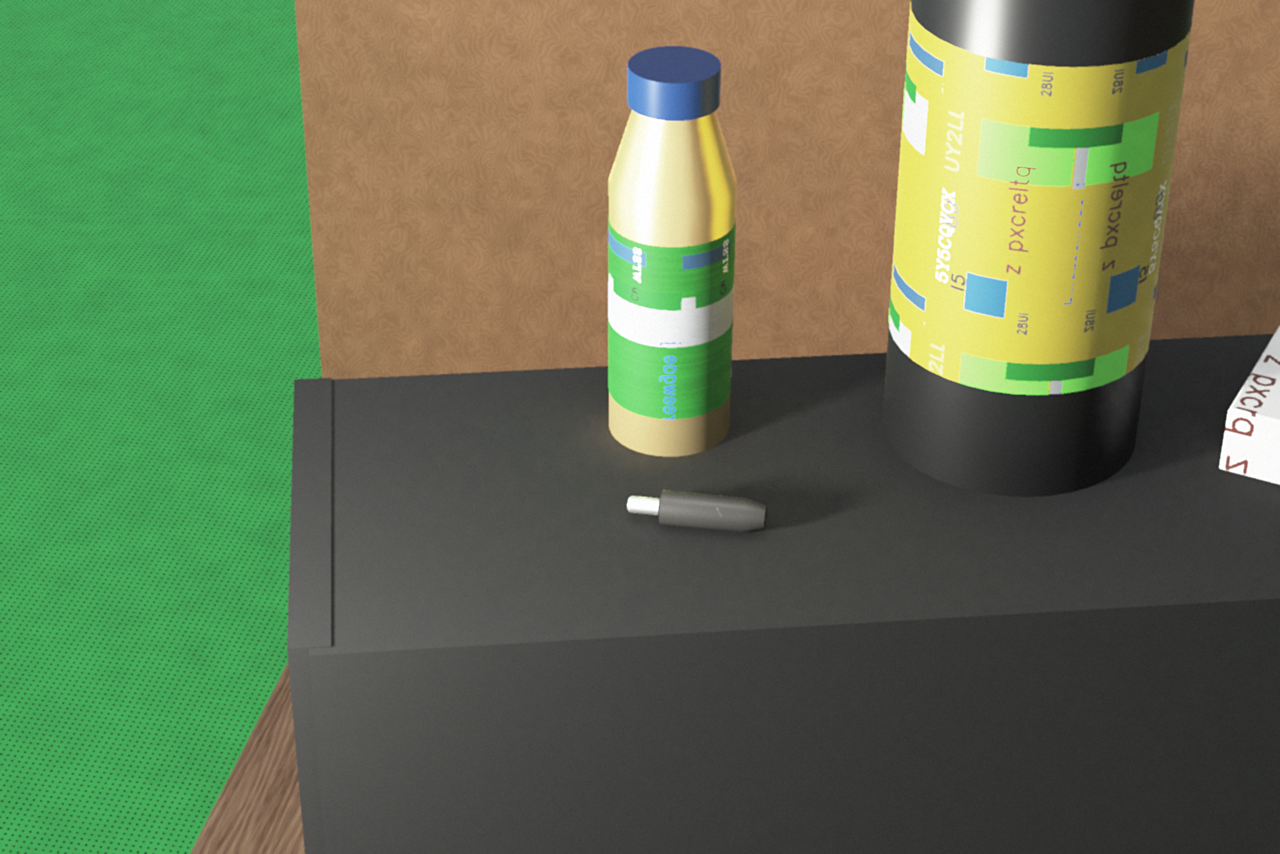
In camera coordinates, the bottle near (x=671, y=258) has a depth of 79.8 cm.
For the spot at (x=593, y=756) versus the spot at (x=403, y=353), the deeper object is the spot at (x=403, y=353).
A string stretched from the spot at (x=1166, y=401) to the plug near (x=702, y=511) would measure 18.8 cm.
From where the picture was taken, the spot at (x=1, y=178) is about 405.8 cm away.
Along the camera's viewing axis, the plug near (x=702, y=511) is 79.4 cm out.
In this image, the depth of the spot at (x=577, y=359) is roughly 170.7 cm.
